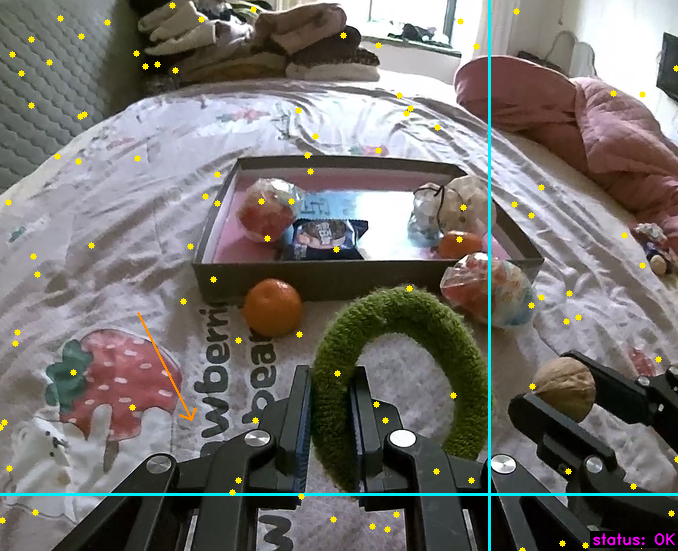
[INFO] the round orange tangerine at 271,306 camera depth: 209 mm
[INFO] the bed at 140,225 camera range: 304 mm
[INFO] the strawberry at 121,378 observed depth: 170 mm
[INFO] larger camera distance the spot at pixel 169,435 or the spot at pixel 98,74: the spot at pixel 98,74
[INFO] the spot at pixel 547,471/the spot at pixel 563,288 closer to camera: the spot at pixel 547,471
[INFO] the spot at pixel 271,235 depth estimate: 273 mm
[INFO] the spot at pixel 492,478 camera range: 59 mm
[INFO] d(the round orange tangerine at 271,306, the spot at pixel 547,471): 215 mm
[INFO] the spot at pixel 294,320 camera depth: 215 mm
